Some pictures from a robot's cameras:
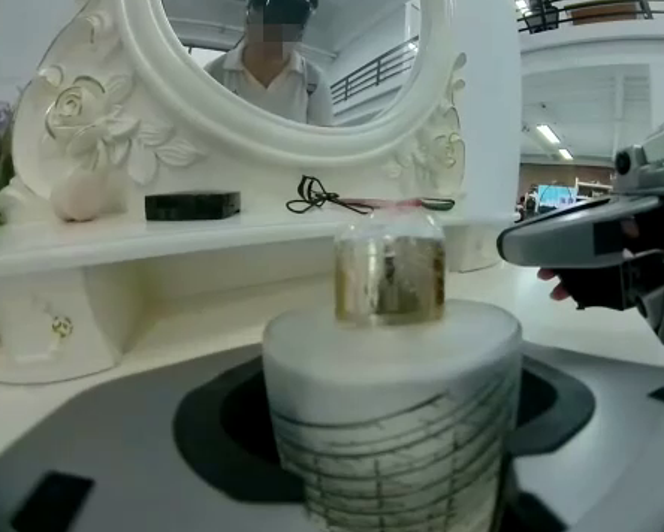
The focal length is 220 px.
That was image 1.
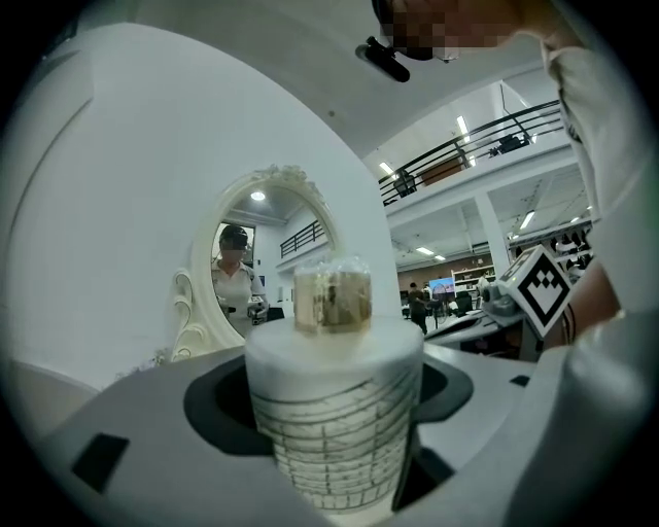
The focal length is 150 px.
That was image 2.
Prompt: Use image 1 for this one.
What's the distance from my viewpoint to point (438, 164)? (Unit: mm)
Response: Maybe 339 mm.

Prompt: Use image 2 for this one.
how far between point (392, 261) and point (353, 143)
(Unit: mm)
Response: It's about 4296 mm.

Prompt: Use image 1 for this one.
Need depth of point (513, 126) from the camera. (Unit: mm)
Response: The depth is 501 mm.

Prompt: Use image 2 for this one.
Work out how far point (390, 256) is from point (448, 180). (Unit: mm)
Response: That's roughly 2327 mm.

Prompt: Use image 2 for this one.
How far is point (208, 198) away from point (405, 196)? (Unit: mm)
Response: The distance is about 3440 mm.

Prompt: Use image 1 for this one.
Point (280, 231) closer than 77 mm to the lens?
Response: No

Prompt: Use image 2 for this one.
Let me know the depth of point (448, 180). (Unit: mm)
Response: Its depth is about 2072 mm.

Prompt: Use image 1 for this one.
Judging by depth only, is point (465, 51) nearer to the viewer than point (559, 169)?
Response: Yes

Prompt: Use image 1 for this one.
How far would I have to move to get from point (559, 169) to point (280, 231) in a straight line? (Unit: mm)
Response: Best guess: 7347 mm.

